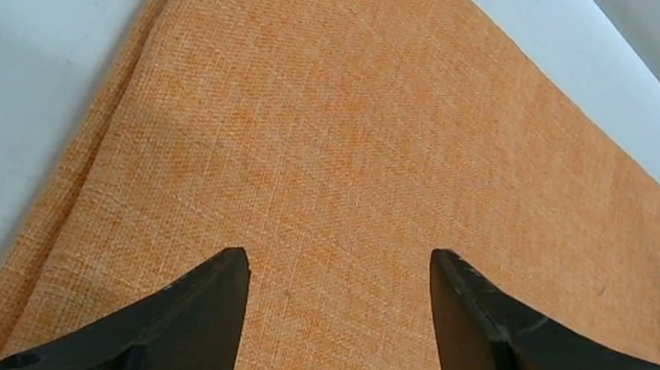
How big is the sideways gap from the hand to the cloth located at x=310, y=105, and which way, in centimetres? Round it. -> 2 cm left
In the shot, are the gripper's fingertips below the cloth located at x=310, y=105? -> Yes
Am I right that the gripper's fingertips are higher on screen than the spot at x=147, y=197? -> No
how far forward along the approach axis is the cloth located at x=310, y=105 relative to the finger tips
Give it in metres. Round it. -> About 0.12 m
